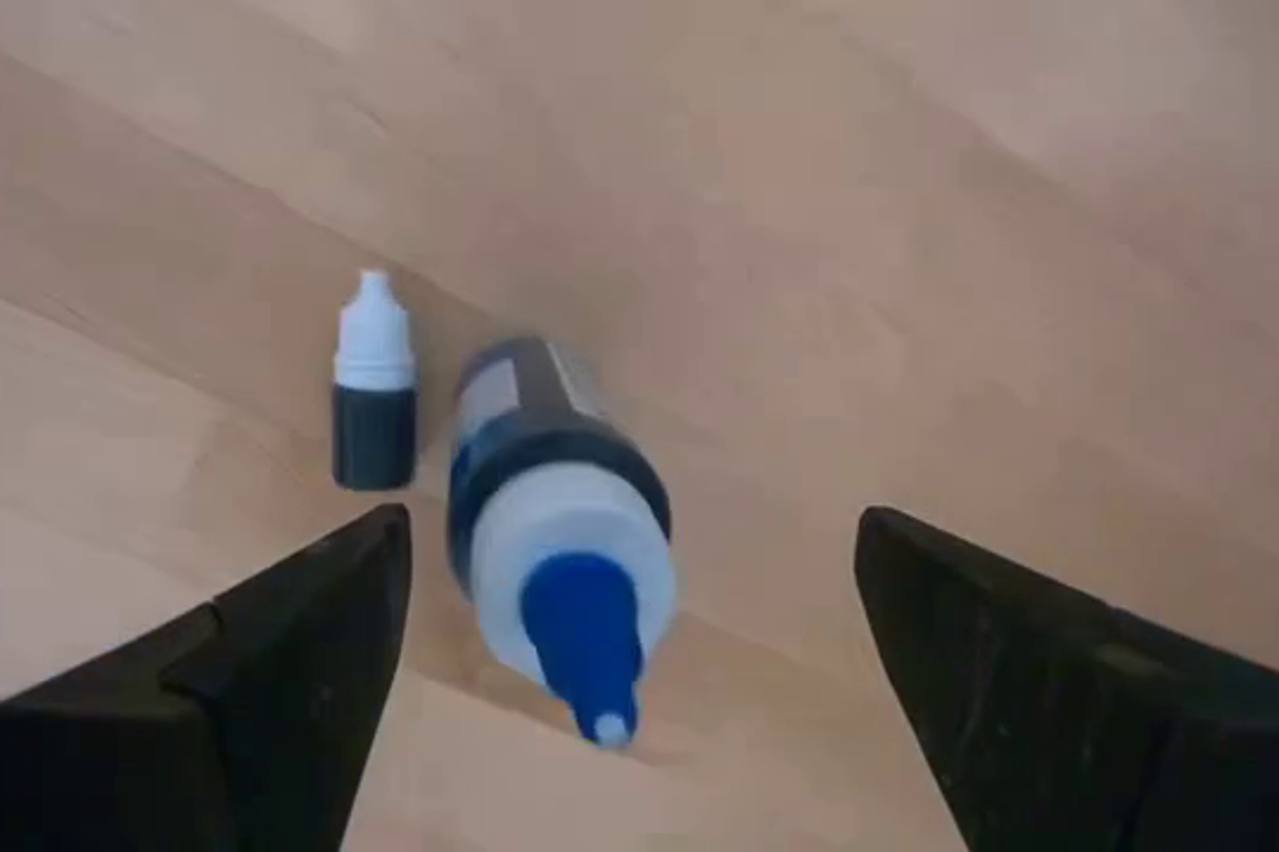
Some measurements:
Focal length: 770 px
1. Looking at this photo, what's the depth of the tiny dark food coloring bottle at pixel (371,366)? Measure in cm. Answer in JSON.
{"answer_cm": 16.5}
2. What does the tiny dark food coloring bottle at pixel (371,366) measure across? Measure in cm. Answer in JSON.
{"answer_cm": 1.7}
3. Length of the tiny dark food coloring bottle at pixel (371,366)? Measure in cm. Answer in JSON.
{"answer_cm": 4.8}
